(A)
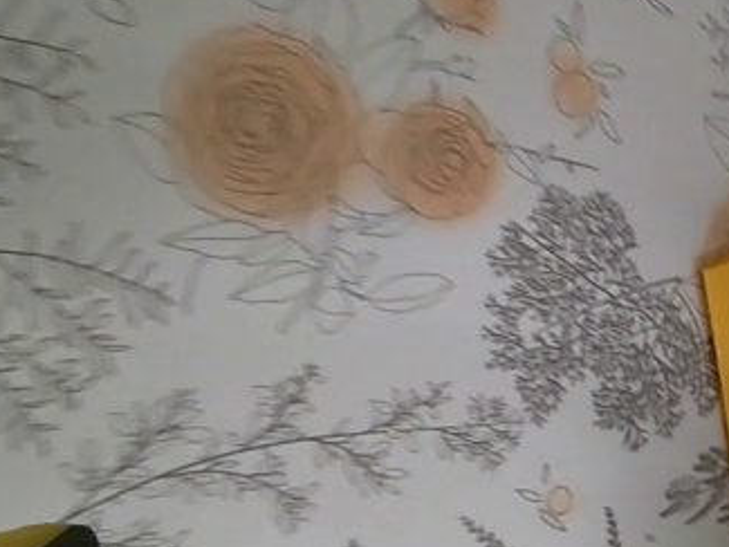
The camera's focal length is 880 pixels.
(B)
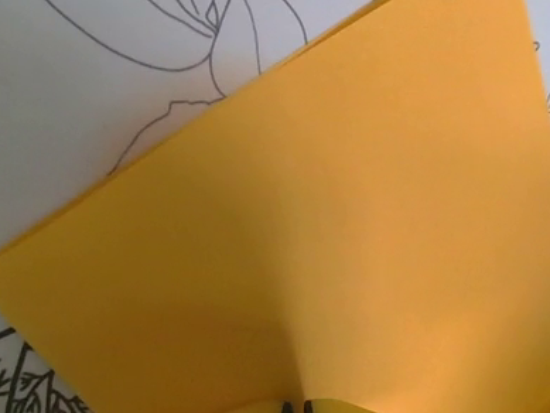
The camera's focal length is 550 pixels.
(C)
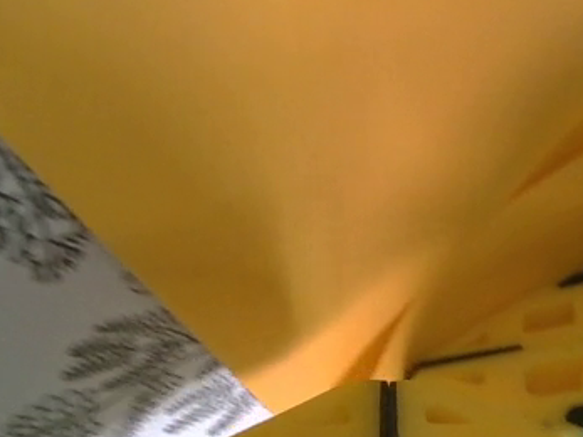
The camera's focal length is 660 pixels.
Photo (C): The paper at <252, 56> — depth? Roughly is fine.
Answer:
4 in
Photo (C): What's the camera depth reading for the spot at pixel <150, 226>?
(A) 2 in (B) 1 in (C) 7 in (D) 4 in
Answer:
D
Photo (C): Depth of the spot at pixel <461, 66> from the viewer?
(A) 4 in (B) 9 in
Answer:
A
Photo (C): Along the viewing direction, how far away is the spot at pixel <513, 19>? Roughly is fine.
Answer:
4 in
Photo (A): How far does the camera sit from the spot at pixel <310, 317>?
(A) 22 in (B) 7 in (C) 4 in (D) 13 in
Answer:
B
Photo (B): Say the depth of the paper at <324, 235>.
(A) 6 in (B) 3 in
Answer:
B
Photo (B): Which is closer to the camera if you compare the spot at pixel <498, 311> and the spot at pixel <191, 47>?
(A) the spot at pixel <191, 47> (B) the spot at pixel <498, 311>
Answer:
A
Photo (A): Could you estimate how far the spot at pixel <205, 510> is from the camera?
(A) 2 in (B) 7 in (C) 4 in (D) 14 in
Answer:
B
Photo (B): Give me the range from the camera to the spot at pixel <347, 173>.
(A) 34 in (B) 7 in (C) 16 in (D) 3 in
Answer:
D
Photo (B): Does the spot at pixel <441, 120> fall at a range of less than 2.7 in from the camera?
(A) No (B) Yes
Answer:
A
